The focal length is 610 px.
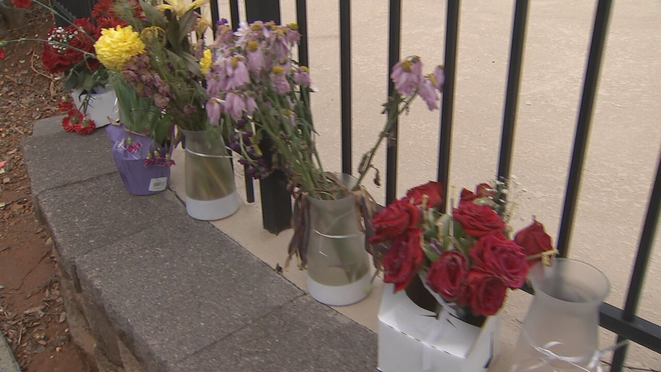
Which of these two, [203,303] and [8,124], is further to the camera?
[8,124]

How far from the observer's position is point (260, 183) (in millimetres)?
1597

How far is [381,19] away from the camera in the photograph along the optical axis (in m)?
3.94

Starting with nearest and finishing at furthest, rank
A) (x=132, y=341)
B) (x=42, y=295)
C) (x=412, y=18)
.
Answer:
1. (x=132, y=341)
2. (x=42, y=295)
3. (x=412, y=18)

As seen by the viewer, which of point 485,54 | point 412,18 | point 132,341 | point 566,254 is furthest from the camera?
point 412,18

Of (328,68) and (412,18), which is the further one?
(412,18)

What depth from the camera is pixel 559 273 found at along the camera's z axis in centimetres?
101

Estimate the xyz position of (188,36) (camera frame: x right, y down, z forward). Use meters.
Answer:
(-0.38, -0.40, 1.65)

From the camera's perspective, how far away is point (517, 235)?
951mm

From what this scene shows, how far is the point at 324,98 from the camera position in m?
2.81

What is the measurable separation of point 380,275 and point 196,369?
0.52 m

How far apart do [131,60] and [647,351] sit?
1.30m

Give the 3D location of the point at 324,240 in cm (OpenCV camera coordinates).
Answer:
(-1, 12, 130)

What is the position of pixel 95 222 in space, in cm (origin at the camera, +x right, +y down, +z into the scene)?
(-68, 11, 177)

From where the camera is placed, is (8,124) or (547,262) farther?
(8,124)

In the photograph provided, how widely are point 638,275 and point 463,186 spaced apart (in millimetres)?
1016

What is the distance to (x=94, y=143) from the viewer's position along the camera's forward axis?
2.37m

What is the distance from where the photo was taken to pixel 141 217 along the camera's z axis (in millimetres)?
1773

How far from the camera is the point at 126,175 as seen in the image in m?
1.86

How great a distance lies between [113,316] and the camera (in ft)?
4.68

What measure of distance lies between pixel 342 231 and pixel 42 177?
1313 mm

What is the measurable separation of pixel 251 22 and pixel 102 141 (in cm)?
120

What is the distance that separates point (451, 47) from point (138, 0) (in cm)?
93
